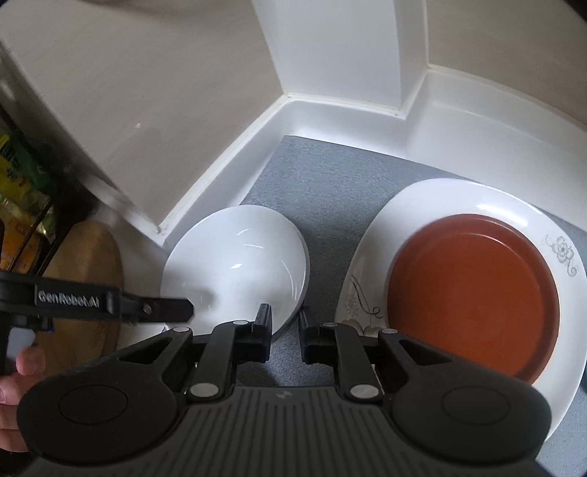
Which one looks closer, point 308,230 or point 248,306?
point 248,306

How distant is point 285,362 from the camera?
199mm

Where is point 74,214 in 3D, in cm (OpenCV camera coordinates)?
(-38.7, -5.8, 37.7)

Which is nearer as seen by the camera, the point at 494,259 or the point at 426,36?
the point at 494,259

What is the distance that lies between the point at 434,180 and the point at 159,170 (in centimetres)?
23.9

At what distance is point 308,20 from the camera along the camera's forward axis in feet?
0.652

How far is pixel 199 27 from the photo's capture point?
172 millimetres

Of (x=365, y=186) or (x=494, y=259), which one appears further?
(x=365, y=186)

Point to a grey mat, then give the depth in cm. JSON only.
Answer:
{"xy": [330, 184], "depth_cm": 27.0}

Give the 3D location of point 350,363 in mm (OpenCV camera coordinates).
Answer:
(17, 32, 69)

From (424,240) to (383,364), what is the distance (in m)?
0.152

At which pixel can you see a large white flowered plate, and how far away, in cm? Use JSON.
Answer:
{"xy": [371, 235], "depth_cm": 20.0}

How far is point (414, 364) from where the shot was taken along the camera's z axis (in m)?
0.064

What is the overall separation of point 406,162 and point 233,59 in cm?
20.5

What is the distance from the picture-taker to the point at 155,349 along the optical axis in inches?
3.00

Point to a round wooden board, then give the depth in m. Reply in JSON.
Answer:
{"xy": [87, 254], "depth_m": 0.323}

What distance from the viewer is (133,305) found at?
14.2 centimetres

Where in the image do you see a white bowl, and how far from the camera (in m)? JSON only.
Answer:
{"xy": [239, 264], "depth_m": 0.191}

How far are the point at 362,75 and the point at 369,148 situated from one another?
0.085 m

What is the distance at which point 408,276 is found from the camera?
0.637 ft

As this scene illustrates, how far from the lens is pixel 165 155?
215mm

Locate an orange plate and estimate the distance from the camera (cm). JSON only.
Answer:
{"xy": [473, 297], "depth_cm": 17.4}
